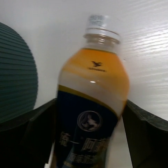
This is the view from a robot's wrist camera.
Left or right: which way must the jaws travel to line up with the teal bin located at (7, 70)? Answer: Left!
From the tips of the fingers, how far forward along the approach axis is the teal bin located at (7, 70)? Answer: The teal bin located at (7, 70): 16 mm.
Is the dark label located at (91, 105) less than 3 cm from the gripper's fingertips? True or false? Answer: False.
